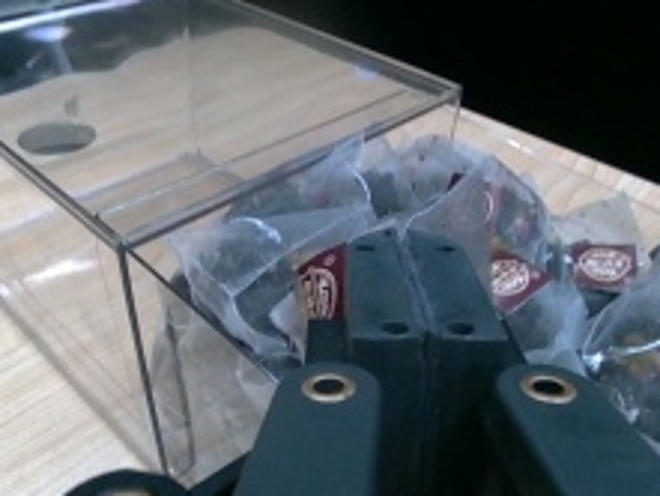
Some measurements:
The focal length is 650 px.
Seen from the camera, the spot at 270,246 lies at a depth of 17.5 cm.
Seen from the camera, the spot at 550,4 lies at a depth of 99.3 cm.
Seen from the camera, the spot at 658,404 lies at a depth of 16.4 cm.
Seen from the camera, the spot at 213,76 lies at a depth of 36.2 cm.
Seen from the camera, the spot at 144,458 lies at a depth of 23.8 cm.
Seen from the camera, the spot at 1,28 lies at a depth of 28.9 cm.
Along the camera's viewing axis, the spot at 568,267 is 20.6 cm out.
